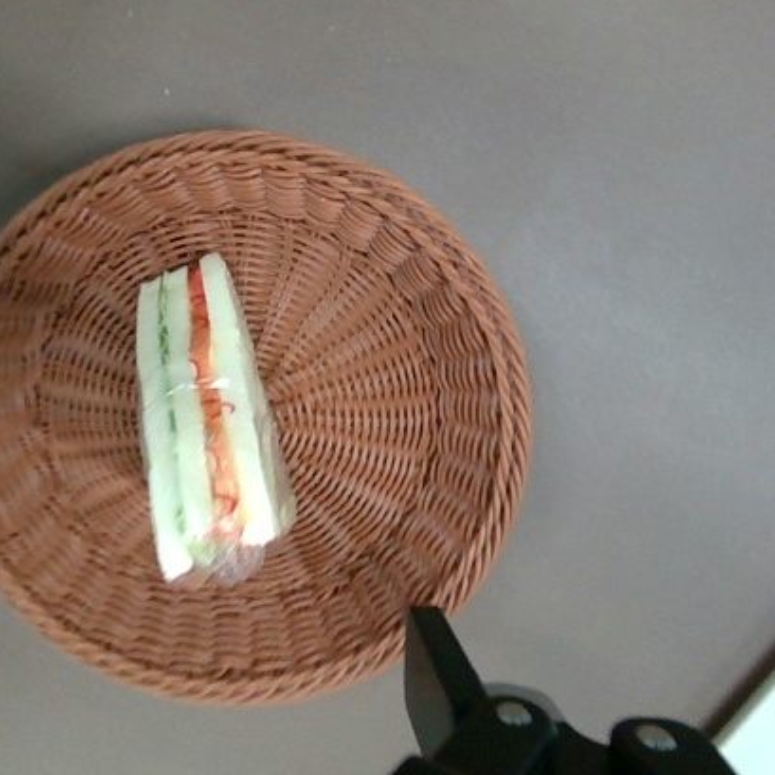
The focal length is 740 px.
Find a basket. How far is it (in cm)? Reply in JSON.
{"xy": [389, 347], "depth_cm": 39.5}
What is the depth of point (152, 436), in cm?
31.9
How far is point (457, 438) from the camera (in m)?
0.39
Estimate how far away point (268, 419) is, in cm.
35.1
